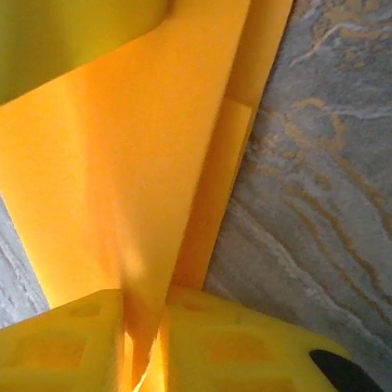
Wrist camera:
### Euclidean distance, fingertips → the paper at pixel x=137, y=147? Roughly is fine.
4 centimeters.

